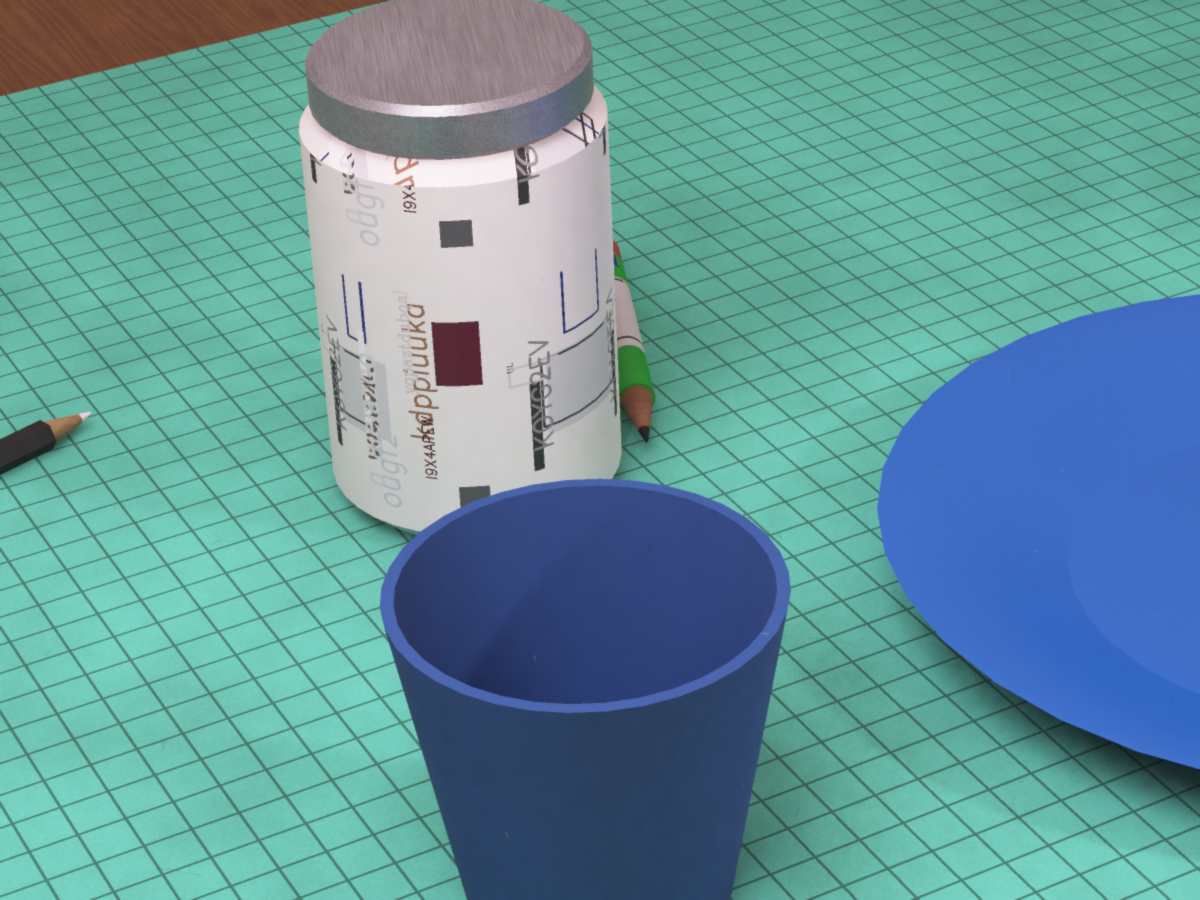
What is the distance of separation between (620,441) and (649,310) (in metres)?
0.09

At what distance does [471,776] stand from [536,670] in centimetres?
6.7

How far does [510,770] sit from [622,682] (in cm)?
8.0

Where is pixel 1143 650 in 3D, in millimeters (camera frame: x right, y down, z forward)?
(137, 51, 768)

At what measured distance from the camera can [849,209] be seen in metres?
0.99

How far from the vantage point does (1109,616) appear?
0.78 metres

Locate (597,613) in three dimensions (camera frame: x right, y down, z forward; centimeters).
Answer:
(-0.1, 3.8, 71.3)

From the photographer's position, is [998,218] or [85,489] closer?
[85,489]

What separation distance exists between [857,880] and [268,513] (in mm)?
224

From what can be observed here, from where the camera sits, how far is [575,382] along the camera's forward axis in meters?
0.81

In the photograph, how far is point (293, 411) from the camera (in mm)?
892

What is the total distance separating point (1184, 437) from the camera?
0.85 meters

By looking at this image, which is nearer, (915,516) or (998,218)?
(915,516)

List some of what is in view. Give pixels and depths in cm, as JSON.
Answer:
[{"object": "cup", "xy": [585, 635], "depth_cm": 71.5}]

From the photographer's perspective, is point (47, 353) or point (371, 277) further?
point (47, 353)

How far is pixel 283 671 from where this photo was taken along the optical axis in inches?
30.76

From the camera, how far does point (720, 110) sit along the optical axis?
3.453 feet

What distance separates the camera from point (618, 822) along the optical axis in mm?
650
